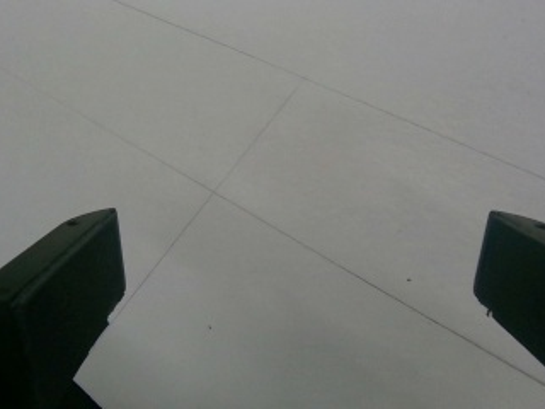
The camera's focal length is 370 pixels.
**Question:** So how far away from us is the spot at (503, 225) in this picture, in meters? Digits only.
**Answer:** 0.084

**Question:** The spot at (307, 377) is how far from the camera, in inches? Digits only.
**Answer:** 6.3

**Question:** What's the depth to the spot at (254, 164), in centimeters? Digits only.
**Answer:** 20.7

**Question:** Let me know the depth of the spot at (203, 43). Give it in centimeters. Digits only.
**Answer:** 25.2

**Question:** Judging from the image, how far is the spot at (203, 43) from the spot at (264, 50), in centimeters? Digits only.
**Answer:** 4.4

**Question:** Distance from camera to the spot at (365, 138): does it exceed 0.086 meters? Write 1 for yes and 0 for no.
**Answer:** 1

